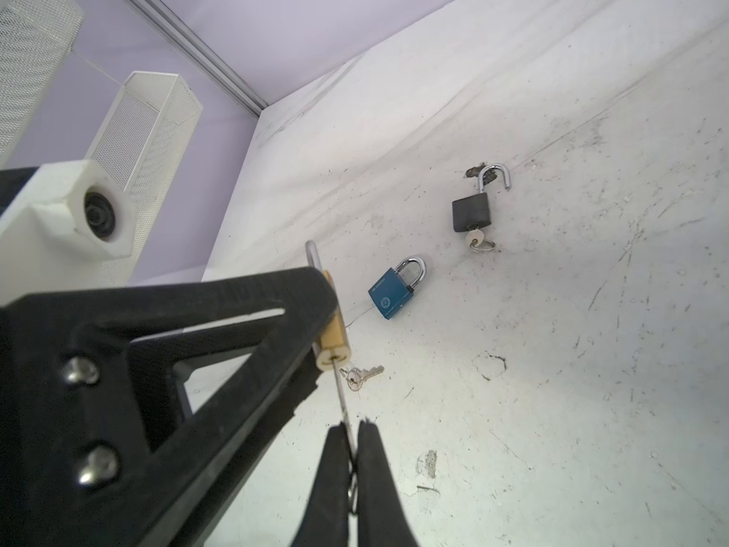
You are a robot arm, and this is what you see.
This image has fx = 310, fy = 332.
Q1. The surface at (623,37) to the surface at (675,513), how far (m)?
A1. 0.327 meters

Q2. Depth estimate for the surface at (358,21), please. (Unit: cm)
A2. 50.3 centimeters

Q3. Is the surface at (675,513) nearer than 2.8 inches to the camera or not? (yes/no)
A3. no

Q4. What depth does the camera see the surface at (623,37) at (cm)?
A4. 26.8 centimeters

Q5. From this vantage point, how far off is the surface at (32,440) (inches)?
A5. 2.3 inches

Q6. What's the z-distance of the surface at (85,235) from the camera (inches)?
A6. 4.3 inches

